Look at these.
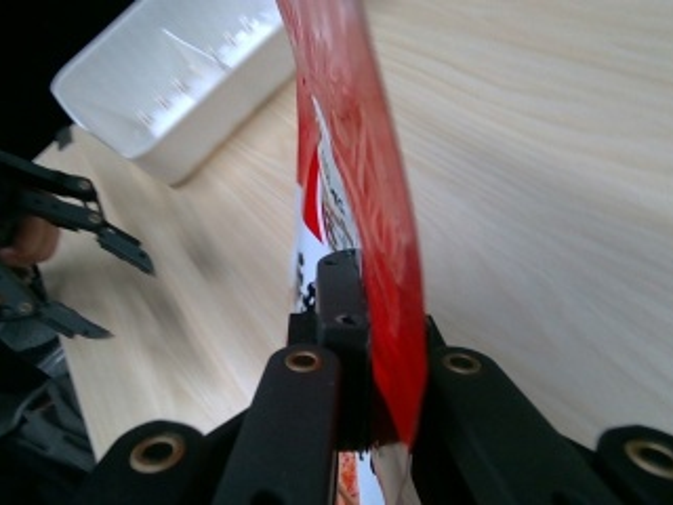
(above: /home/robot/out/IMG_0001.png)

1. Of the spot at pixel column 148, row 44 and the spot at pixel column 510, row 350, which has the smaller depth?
For the spot at pixel column 148, row 44 versus the spot at pixel column 510, row 350, closer to the camera is the spot at pixel column 510, row 350.
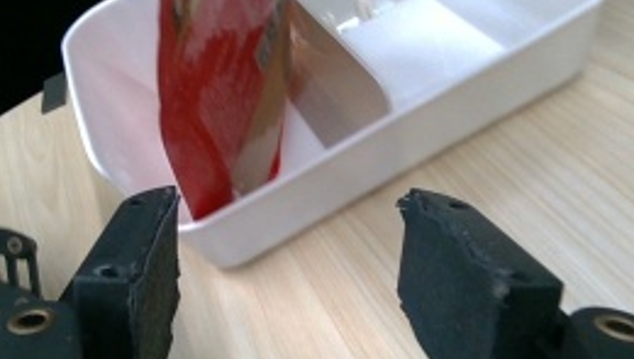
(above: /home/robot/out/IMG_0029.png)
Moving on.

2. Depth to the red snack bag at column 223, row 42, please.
The distance between the lens and the red snack bag at column 223, row 42 is 20.5cm.
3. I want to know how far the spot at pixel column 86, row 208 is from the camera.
The spot at pixel column 86, row 208 lies at roughly 31.8cm from the camera.
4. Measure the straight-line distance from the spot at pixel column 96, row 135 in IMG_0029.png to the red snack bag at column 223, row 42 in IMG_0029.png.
As the crow flies, the spot at pixel column 96, row 135 in IMG_0029.png to the red snack bag at column 223, row 42 in IMG_0029.png is 8.2cm.
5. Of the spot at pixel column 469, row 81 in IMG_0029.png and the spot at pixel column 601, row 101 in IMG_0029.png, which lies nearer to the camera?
Of the spot at pixel column 469, row 81 in IMG_0029.png and the spot at pixel column 601, row 101 in IMG_0029.png, the shallower in depth is the spot at pixel column 469, row 81 in IMG_0029.png.
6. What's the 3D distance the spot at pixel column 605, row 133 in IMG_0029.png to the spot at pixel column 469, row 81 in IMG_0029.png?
As the crow flies, the spot at pixel column 605, row 133 in IMG_0029.png to the spot at pixel column 469, row 81 in IMG_0029.png is 7.3cm.
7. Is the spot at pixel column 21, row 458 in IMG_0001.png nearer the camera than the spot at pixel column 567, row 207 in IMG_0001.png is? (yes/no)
No
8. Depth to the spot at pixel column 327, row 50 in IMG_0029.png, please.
The depth of the spot at pixel column 327, row 50 in IMG_0029.png is 29.0cm.
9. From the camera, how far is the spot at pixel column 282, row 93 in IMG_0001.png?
The image puts the spot at pixel column 282, row 93 in IMG_0001.png at a depth of 41.1cm.
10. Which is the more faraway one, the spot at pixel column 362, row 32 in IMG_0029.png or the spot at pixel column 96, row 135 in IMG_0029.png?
Checking the spot at pixel column 362, row 32 in IMG_0029.png against the spot at pixel column 96, row 135 in IMG_0029.png, the farther from the camera turns out to be the spot at pixel column 362, row 32 in IMG_0029.png.
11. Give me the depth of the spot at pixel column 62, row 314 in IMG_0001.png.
The spot at pixel column 62, row 314 in IMG_0001.png lies at roughly 24.9cm from the camera.
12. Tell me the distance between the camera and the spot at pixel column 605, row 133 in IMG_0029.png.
The spot at pixel column 605, row 133 in IMG_0029.png has a depth from the camera of 25.6cm.
